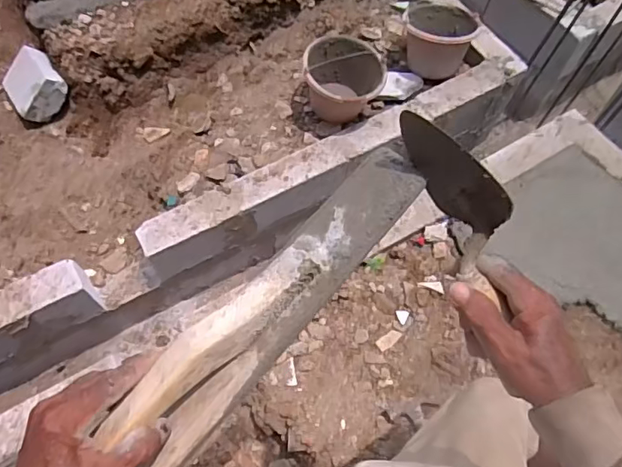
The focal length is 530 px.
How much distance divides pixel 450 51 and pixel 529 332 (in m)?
1.46

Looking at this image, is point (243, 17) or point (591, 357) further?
point (243, 17)

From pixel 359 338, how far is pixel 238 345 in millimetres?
944

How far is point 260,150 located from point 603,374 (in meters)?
1.09

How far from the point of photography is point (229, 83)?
1966mm

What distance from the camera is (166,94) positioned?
6.271 feet

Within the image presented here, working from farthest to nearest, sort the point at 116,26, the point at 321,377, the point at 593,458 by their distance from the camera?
1. the point at 116,26
2. the point at 321,377
3. the point at 593,458

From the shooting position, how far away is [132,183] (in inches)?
66.36

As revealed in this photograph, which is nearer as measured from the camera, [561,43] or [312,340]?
[312,340]

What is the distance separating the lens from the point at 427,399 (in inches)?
48.72

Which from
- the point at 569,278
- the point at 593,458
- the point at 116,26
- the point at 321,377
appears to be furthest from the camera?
the point at 116,26

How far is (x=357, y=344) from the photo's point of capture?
4.344 feet

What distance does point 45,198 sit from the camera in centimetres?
172.2

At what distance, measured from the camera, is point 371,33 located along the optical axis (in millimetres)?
1814

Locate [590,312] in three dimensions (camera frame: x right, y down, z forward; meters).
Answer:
(0.715, 0.202, 1.344)

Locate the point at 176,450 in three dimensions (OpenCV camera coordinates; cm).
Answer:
(-11.0, 17.7, 43.5)

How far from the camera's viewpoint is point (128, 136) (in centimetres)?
187.4

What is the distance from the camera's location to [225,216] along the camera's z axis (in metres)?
1.46

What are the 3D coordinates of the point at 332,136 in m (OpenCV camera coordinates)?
(0.065, -0.295, 1.596)

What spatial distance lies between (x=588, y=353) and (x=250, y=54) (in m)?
1.53

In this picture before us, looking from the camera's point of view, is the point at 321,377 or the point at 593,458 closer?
the point at 593,458

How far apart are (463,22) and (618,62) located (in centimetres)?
83.3

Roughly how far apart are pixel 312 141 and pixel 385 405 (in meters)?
0.79
